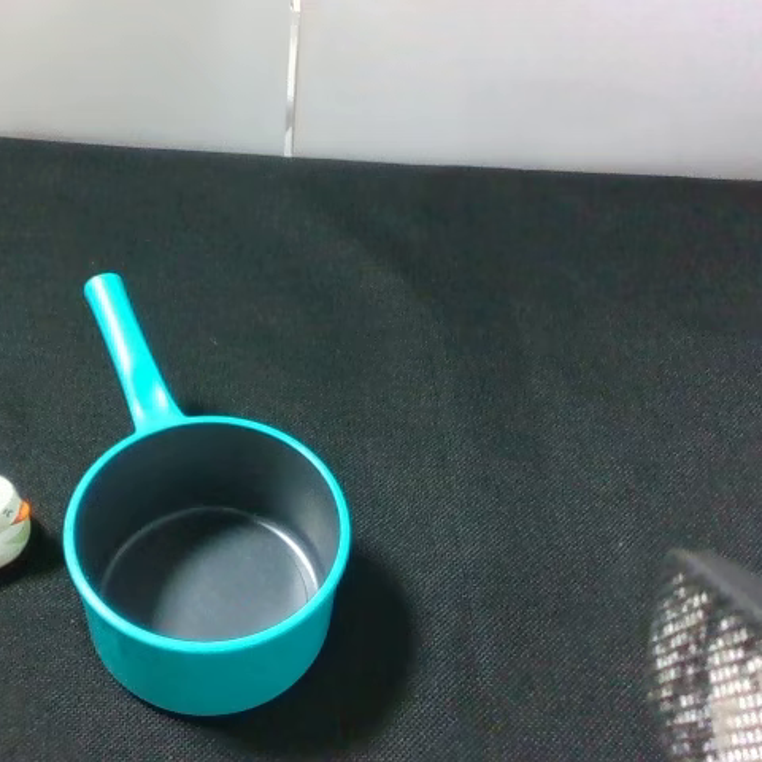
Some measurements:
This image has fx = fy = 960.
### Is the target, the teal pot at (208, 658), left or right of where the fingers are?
Left

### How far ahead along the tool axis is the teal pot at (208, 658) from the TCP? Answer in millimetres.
Approximately 178 mm

